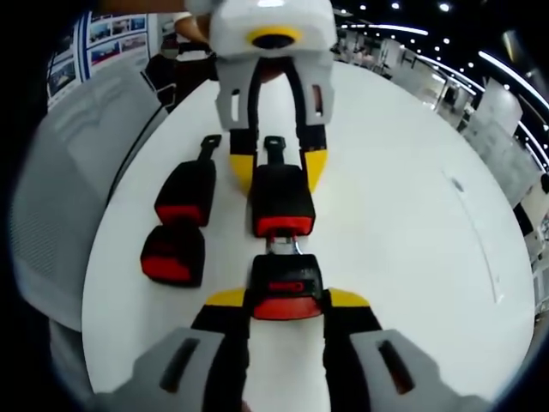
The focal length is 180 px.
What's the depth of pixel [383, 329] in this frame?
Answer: 11.1 centimetres.
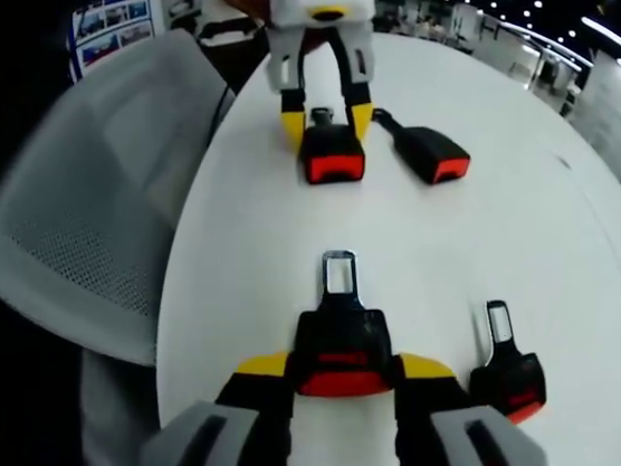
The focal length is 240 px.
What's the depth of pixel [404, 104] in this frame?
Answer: 30.5 centimetres.
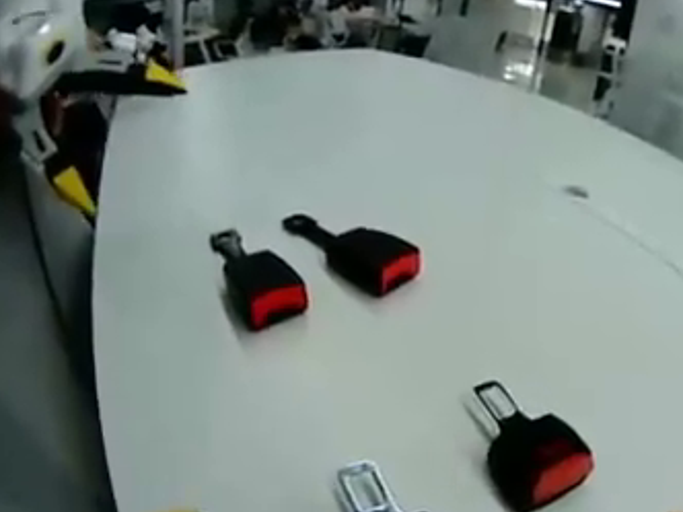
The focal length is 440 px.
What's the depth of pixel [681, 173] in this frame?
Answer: 75.4 centimetres.
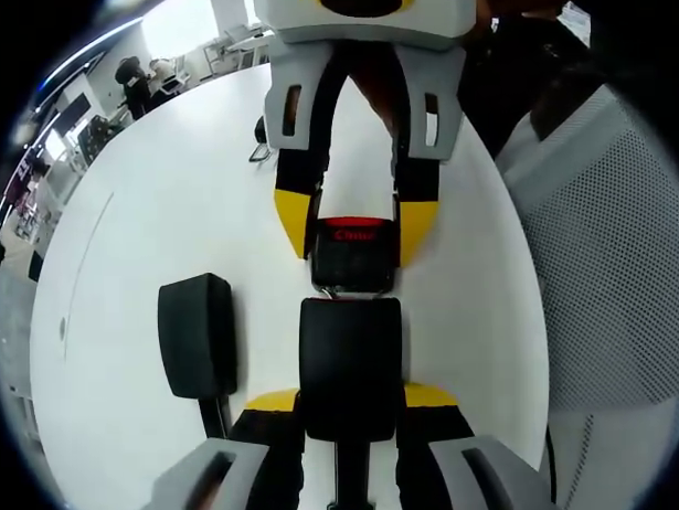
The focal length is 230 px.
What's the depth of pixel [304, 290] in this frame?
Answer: 14.5 centimetres.
